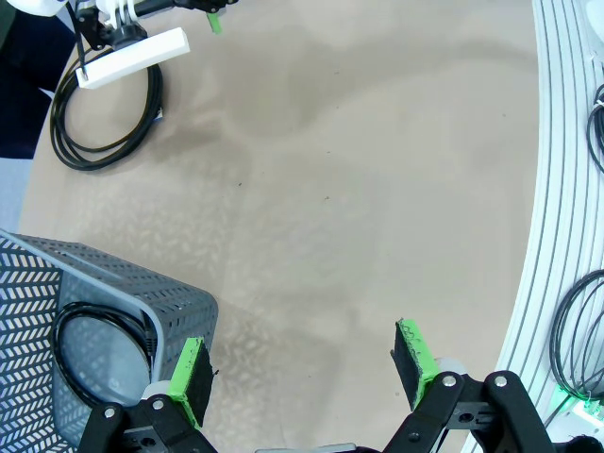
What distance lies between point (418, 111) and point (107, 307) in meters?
0.379

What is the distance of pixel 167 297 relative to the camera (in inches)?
9.40

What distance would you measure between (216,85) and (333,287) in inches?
9.25

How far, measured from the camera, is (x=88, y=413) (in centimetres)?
32.2

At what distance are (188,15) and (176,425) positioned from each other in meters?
0.416

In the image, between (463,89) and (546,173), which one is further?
(546,173)

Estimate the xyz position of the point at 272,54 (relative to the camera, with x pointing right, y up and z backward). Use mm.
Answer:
(-31, 184, -323)

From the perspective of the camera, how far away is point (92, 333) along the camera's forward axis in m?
0.325

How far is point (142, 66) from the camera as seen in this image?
0.179 m

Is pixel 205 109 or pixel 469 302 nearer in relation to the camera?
pixel 469 302

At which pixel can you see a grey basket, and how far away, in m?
[180, 303], 0.242 m

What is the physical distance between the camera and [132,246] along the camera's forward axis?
0.328 m

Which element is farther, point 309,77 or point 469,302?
point 309,77

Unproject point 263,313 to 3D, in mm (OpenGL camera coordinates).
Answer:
(-35, -77, -311)

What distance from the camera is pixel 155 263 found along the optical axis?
1.064ft

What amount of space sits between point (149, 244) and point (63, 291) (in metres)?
0.139

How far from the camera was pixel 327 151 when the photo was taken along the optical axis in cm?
31.2

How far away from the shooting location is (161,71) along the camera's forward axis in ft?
1.098
